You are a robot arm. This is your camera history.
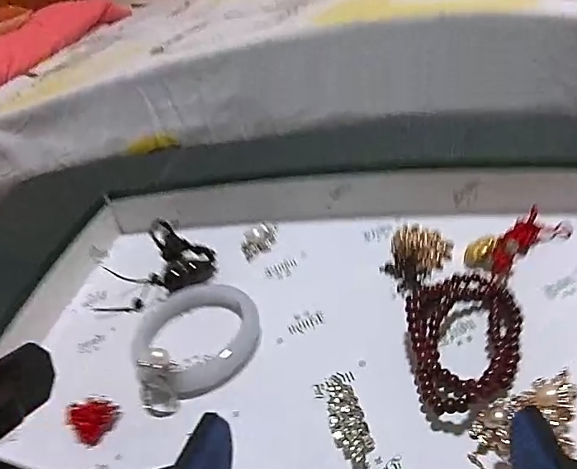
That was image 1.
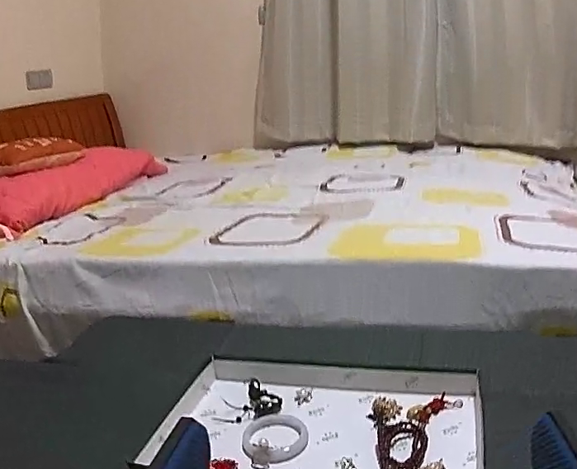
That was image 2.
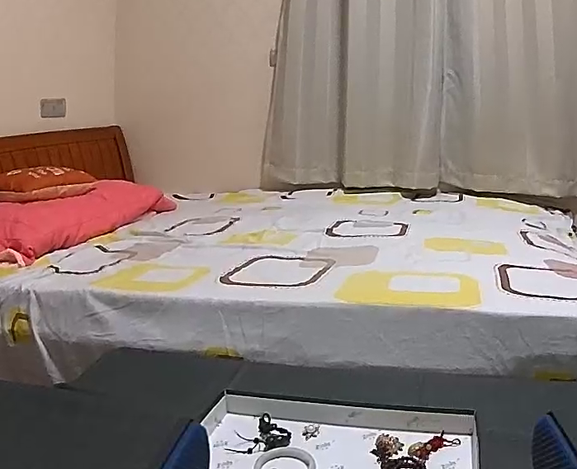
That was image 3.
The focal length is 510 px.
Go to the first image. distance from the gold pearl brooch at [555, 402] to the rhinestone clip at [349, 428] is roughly 8.0 cm
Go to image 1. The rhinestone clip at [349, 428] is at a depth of 18.7 cm.
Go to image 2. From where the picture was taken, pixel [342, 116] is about 208.9 cm away.
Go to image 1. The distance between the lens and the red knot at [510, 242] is 23.6 cm.
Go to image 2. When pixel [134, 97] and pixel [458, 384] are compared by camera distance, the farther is pixel [134, 97].
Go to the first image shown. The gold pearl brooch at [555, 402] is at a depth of 15.1 cm.
